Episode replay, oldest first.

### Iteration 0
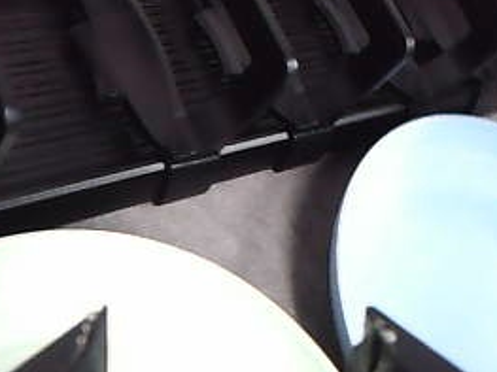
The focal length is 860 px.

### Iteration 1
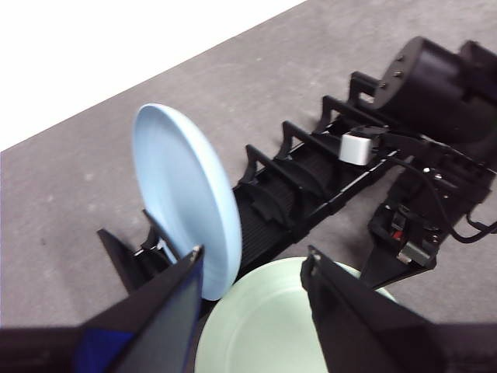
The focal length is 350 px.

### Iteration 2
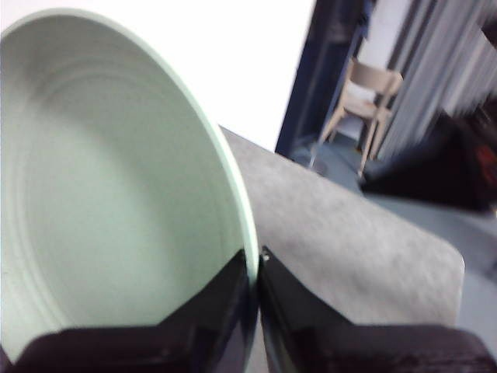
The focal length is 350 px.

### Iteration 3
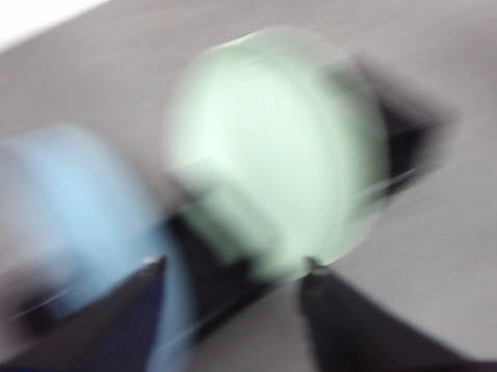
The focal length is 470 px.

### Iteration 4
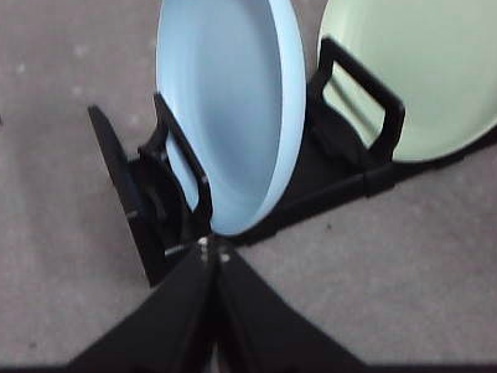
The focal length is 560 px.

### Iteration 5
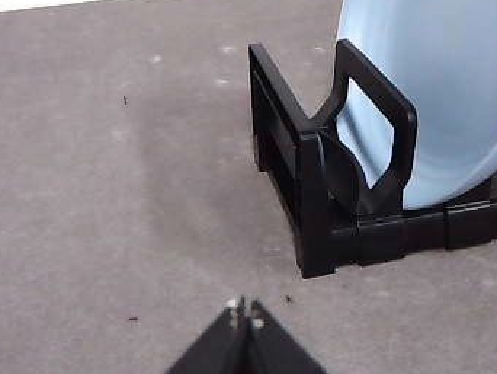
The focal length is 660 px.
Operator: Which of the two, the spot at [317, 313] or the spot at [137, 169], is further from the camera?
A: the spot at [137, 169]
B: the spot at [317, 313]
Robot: A
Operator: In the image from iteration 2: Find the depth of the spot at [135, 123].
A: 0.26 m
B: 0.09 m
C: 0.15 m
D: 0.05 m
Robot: C
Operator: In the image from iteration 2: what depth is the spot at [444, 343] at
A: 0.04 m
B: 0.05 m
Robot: B
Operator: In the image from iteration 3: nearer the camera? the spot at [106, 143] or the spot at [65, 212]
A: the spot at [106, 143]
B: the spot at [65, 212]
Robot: B
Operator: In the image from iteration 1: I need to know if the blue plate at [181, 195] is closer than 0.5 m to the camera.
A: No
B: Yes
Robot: B
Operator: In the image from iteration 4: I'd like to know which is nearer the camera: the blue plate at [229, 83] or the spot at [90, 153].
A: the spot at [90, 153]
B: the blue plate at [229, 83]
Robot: B
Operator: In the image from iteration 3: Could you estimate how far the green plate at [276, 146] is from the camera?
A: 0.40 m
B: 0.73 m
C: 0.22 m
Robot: A
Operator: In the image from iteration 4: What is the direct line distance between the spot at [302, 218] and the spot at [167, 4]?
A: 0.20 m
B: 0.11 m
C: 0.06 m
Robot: A
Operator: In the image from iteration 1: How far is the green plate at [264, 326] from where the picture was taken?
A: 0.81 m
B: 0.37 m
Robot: B
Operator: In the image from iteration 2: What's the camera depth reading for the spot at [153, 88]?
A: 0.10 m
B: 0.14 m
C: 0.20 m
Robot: B
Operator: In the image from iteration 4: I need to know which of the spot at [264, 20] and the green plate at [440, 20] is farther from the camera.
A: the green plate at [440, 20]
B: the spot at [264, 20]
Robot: A
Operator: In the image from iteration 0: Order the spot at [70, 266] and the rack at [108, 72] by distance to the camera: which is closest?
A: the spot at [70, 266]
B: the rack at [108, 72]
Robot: A
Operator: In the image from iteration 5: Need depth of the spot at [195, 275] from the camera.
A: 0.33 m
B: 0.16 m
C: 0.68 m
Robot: A
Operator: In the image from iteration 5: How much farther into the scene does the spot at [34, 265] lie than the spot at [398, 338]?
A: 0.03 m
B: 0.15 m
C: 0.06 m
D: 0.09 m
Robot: C
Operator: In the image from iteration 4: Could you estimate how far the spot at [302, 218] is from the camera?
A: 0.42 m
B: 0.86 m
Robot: A
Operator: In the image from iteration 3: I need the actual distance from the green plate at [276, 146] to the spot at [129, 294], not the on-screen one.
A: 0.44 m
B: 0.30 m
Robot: B
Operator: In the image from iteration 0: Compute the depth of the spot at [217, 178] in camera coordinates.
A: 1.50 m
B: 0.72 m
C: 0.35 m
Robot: C
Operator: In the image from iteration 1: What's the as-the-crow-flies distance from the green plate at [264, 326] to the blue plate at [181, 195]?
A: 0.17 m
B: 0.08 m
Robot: A
